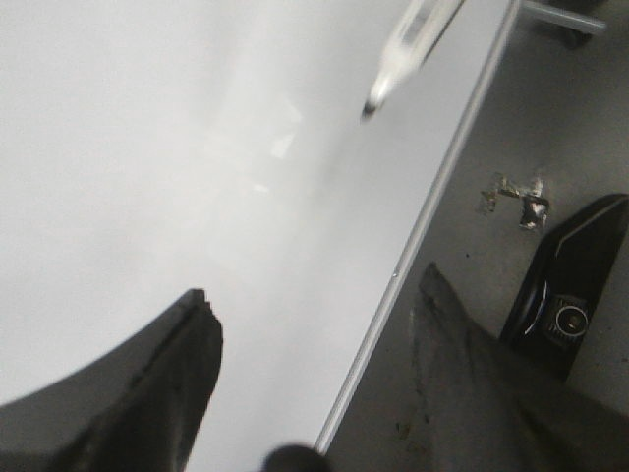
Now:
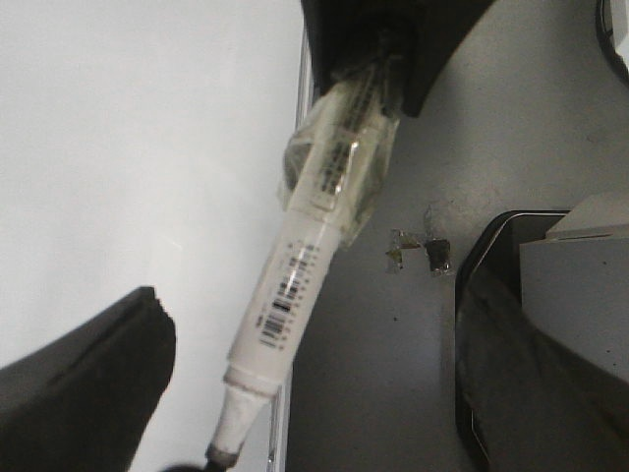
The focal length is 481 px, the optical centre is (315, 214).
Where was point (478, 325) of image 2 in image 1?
on the gripper
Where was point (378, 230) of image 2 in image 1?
[483, 169]
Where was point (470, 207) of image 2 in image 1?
[584, 178]
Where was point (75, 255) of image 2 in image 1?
[337, 20]
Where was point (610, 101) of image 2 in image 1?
out of view
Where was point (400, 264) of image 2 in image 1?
[492, 207]
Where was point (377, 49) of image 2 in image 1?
moved
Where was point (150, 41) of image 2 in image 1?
out of view
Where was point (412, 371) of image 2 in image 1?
[465, 306]
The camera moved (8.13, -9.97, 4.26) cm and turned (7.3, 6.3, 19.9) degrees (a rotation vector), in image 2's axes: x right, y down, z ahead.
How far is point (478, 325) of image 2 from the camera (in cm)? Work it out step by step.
Match in image 1: it moves with the camera, so can't triangulate
Estimated depth ≈ 9.8 cm
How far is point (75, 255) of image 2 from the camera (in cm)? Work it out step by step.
Match in image 1: (337, 20)
Lens distortion: small
With the camera's turn undone = (337, 20) rotated by (-7.3, -6.3, -19.9) degrees = (230, 99)
Disparity in y = 99 − 255 = -156 px
Pixels from centre = 99 − 214 = -115 px
Depth = (focal length × move down − pixels from centre × move ahead) / disparity = (481 × (-9.97) − (-115) × 4.26) / (-156) = (-4795.57 − (-489.9)) / (-156) = -4305.67 / (-156) = 27.6 cm
